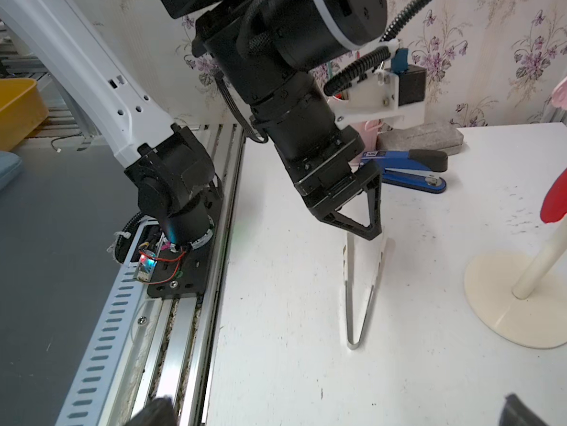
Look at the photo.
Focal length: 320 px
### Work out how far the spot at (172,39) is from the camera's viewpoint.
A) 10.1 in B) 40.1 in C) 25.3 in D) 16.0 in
C)

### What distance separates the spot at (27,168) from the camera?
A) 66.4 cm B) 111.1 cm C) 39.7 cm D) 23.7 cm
A)

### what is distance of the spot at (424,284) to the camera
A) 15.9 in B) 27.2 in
A)

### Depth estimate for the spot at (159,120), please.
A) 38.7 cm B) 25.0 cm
A)

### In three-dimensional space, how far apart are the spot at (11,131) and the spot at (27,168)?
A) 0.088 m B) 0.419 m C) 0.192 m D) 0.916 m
A)

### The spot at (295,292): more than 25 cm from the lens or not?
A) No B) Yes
B)

